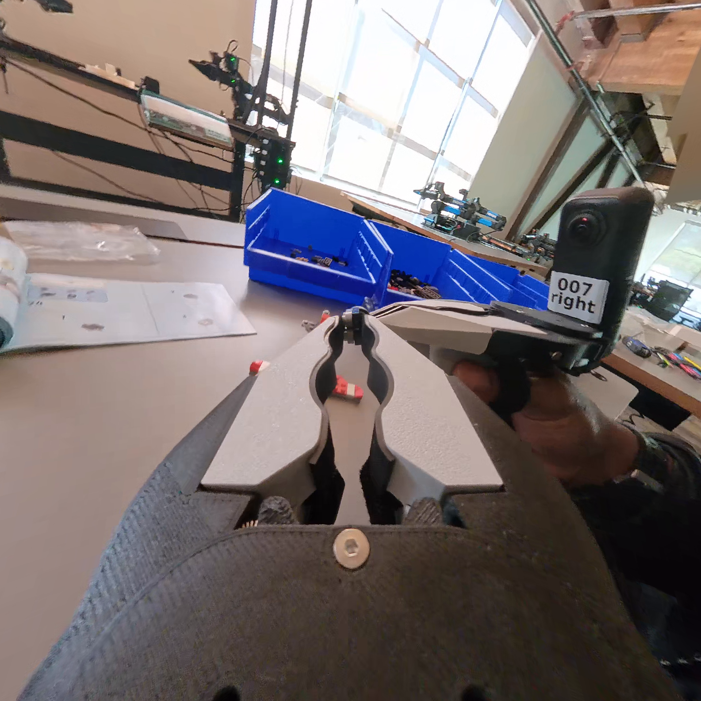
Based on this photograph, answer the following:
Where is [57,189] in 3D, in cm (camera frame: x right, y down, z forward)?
(-157.5, -86.4, 158.1)

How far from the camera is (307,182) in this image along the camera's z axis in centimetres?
281.3

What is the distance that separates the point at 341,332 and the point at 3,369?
0.253 meters

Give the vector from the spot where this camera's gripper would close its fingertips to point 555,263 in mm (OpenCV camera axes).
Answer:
(148, -47, 60)

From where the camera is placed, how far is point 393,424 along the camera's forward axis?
7.8cm

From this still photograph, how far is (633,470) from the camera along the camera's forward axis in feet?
0.571

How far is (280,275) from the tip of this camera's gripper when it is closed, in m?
0.336

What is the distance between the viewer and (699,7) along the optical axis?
2.420m

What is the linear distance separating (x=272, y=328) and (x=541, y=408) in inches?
11.27

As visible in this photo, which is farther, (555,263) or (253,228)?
(253,228)

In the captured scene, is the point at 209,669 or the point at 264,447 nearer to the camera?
the point at 209,669

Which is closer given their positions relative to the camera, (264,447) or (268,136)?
(264,447)

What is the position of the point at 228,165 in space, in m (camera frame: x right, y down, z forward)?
(-0.883, -1.344, 2.134)

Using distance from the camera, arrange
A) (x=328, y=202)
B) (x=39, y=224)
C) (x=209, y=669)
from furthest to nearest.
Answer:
(x=328, y=202), (x=39, y=224), (x=209, y=669)

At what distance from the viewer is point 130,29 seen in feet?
5.556

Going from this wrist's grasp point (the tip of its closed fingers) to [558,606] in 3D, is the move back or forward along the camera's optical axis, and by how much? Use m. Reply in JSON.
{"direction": "back", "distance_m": 0.108}

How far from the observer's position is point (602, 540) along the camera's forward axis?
0.191 m

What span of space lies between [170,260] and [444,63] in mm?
3920

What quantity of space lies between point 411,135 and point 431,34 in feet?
2.515

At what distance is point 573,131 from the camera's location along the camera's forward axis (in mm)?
4433

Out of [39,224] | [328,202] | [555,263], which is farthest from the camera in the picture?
[328,202]

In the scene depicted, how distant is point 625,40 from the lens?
3.524 m

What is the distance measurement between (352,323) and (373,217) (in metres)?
2.661

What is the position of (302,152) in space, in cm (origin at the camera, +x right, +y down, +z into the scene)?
(-43.8, -180.9, 268.6)

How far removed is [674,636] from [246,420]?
0.315 m

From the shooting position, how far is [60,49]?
160.2cm

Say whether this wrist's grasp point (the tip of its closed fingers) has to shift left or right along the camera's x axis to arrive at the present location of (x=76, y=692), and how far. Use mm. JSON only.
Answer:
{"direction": "left", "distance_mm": 35}
